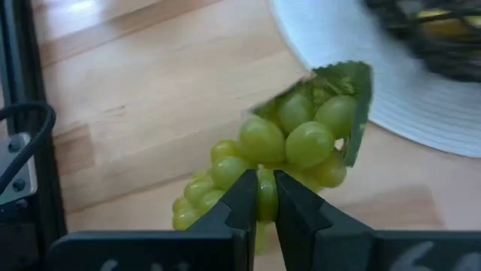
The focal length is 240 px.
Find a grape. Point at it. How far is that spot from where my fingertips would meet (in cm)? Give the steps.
Where the fingertips would meet: at (265, 180), depth ≈ 11.0 cm
Grape: at (310, 142), depth ≈ 9.8 cm
Ahead = object depth − fingertip depth = 9.8 − 11.0 = -1.2 cm
Right of the fingertips ≈ 1.7 cm
Down from the fingertips ≈ -1.7 cm
Straight-line distance = √(ahead² + right² + down²) = √((-1.2)² + 1.7² + (-1.7)²) = 2.7 cm
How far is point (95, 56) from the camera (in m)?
0.22
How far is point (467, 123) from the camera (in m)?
0.17
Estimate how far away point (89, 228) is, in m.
0.19
